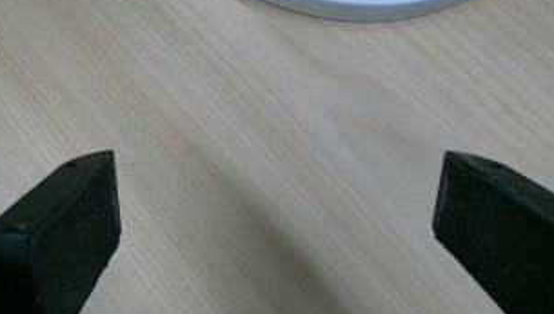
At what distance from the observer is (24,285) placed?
6.1 centimetres

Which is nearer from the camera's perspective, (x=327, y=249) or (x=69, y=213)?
(x=69, y=213)

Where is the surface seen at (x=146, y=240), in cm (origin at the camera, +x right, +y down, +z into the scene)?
(-5.3, 3.4, 15.5)

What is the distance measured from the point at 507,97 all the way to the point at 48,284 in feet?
0.621

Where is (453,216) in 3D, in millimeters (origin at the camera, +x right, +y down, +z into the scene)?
(41, 14, 96)

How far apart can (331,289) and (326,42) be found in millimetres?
107

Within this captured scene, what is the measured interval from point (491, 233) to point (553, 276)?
0.047 feet

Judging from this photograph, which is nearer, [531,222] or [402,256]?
[531,222]

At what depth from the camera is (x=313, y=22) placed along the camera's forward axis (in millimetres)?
183

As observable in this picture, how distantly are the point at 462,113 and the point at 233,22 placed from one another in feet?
0.359

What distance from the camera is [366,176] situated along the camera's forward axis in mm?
168

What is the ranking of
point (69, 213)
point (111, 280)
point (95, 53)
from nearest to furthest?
point (69, 213), point (111, 280), point (95, 53)

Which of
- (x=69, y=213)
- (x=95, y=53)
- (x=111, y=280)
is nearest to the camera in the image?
(x=69, y=213)

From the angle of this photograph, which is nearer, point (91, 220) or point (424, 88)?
point (91, 220)

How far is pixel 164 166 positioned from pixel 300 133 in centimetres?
5.9

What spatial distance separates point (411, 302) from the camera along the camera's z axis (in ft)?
0.519

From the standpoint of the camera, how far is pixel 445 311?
0.158 m

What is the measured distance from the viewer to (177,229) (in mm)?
157

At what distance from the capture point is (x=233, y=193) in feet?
0.533

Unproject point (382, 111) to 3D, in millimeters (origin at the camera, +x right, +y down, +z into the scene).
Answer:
(45, -20, 176)

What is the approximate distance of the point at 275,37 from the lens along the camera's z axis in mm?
180

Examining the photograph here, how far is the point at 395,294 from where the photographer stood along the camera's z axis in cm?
15.8

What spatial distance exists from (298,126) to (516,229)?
4.06 inches
